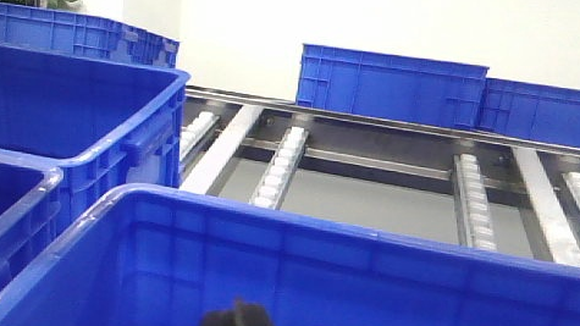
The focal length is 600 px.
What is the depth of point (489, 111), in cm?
168.9
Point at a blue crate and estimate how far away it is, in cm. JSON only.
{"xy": [346, 81], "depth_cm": 146.0}
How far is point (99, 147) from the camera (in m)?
0.57
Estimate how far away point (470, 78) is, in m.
1.40
